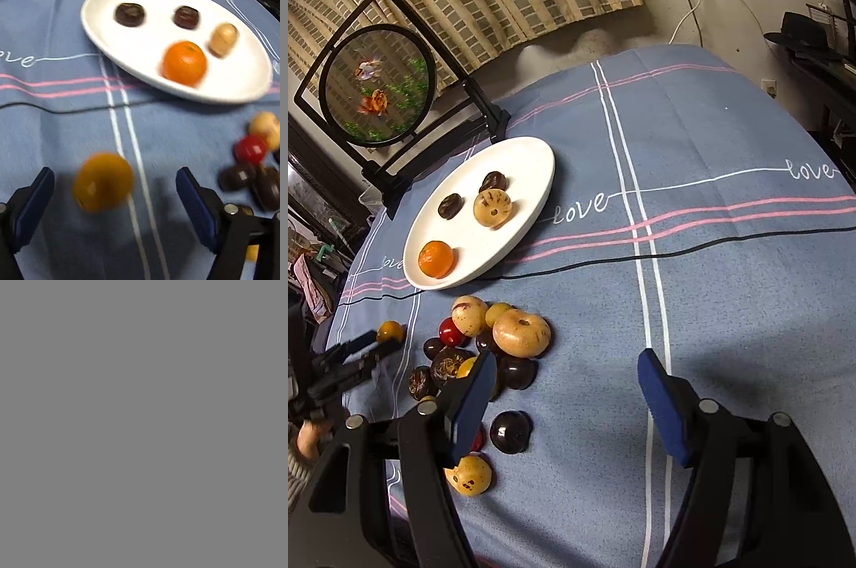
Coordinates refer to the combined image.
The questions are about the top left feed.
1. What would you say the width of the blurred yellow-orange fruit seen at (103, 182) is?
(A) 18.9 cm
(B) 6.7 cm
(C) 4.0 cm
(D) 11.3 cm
C
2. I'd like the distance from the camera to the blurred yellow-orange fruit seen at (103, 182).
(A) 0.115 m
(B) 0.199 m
A
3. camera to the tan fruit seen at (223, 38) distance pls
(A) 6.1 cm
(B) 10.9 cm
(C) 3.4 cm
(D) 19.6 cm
D
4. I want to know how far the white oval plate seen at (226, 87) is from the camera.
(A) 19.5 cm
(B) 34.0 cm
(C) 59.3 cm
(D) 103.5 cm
A
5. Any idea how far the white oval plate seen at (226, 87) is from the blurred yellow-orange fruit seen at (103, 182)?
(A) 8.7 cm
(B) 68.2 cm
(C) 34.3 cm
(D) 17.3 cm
D
